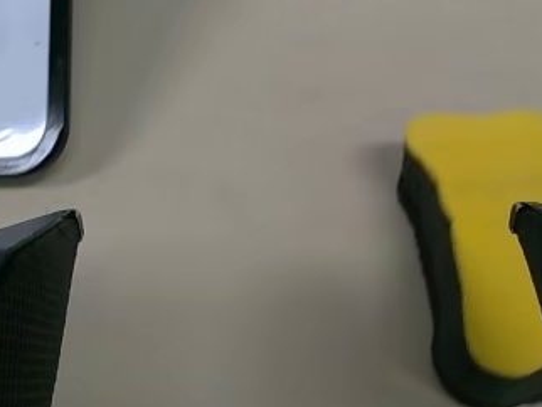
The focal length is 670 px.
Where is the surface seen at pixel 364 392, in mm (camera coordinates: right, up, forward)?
(20, -41, 149)

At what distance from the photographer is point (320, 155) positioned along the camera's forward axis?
195 millimetres

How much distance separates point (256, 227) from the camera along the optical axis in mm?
177

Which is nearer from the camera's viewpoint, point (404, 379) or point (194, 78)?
point (404, 379)

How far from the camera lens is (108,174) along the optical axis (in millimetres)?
190

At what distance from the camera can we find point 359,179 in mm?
189

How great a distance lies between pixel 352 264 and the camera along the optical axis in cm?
17.0

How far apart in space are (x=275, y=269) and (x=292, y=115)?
5.7cm

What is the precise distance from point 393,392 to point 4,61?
0.452 ft

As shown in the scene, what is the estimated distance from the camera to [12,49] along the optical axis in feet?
0.612

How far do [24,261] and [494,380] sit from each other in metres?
0.106

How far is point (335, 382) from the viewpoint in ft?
0.493

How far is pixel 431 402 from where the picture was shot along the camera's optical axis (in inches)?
5.87

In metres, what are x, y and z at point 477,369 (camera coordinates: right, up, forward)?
(0.044, -0.035, 0.147)

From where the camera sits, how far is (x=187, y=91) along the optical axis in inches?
8.30

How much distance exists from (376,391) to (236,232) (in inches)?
2.09

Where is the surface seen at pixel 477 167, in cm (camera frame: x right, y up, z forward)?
(5.4, 1.0, 17.7)

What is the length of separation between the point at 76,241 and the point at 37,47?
0.342ft

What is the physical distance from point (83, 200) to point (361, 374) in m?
0.088

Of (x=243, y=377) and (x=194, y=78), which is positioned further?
(x=194, y=78)
